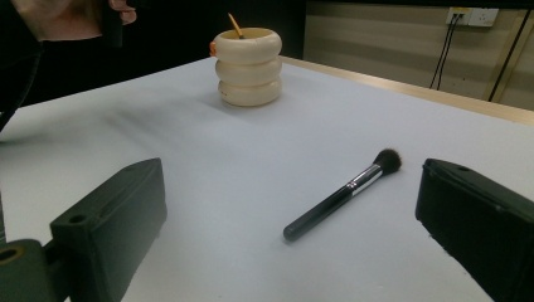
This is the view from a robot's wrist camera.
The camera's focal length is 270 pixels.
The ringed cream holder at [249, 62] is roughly 96 millimeters across.
